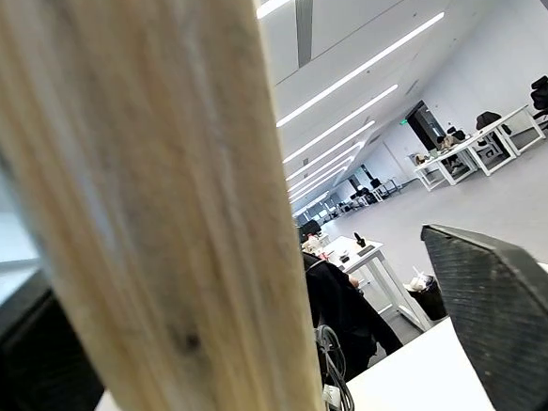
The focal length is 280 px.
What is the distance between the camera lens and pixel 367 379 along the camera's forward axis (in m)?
0.665

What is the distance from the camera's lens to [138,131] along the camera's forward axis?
0.042 meters

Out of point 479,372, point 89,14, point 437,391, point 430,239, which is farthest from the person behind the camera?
point 437,391

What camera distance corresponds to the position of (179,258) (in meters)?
0.048

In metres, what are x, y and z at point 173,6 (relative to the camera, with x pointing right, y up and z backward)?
(-0.013, 0.026, -0.039)

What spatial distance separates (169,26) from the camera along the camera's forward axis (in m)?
0.040

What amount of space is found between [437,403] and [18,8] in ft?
2.186

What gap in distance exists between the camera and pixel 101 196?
0.044 m

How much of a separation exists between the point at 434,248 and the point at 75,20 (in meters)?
0.097

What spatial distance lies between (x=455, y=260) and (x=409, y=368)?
686 millimetres

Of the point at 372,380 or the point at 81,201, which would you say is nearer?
the point at 81,201

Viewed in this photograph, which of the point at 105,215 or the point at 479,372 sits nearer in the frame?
the point at 105,215

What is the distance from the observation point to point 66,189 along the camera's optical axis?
0.143ft

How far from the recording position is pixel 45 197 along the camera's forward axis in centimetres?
4.4

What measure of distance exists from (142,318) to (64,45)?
0.042 meters

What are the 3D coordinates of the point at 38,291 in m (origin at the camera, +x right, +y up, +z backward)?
(-0.048, -0.017, -0.060)

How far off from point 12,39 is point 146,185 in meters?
0.024

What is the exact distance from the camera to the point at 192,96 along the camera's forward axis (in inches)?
1.65

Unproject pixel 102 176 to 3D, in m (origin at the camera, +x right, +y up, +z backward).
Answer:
(-0.025, 0.004, -0.043)

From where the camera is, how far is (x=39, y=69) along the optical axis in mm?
39

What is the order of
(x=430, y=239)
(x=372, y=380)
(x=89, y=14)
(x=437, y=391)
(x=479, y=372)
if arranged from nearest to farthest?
(x=89, y=14) < (x=479, y=372) < (x=430, y=239) < (x=437, y=391) < (x=372, y=380)

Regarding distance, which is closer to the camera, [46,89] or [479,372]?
[46,89]
